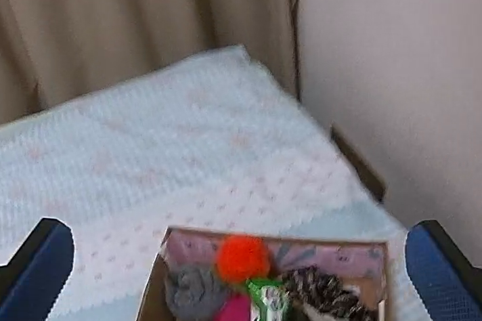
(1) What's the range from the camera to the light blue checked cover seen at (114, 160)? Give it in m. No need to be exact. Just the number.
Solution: 0.84
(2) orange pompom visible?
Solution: Yes
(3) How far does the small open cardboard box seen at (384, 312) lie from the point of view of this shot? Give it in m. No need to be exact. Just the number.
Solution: 0.45
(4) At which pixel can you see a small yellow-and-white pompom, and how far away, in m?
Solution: Small yellow-and-white pompom not found
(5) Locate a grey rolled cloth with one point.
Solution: (192, 292)
